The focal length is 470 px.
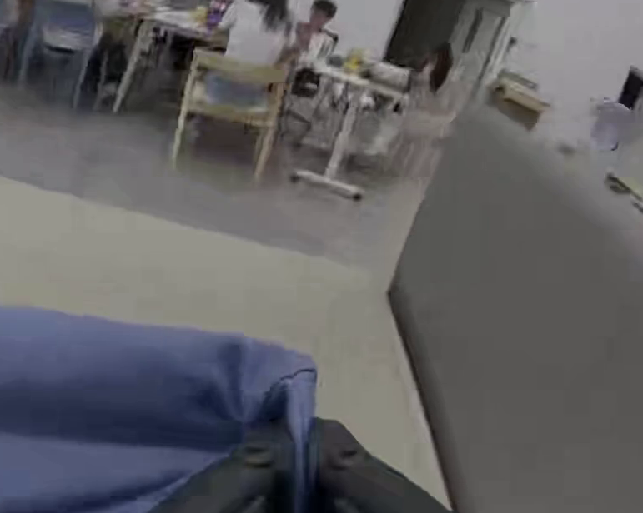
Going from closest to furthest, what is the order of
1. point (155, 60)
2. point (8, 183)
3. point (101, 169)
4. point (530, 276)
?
point (530, 276) → point (8, 183) → point (101, 169) → point (155, 60)

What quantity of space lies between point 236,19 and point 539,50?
4.895 m

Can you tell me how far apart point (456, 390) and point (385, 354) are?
219 mm

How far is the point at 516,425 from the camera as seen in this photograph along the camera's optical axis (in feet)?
2.012

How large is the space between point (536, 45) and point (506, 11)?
62.7cm

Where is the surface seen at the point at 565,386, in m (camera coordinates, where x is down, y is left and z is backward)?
(0.167, -0.309, -0.542)

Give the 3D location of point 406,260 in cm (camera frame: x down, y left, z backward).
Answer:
(1.0, -21.0, -115.9)

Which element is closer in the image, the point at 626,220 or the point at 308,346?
the point at 626,220

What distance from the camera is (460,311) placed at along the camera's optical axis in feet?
2.792

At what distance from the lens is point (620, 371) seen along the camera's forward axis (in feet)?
1.504

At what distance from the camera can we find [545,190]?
2.249 ft

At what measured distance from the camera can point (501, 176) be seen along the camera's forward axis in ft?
2.685

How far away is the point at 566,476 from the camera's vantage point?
1.601ft

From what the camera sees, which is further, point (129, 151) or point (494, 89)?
point (494, 89)

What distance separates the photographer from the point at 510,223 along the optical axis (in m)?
0.757

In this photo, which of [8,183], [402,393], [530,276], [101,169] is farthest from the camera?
[101,169]

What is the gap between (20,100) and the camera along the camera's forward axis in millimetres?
2813

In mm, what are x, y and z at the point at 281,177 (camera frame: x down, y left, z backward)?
(-516, 261, -3075)

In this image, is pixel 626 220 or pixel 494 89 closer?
pixel 626 220

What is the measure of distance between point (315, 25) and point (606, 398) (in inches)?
147.76

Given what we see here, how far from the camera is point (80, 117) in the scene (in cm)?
288.9

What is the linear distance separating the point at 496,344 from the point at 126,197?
6.473 ft

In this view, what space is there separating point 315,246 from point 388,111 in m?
1.394
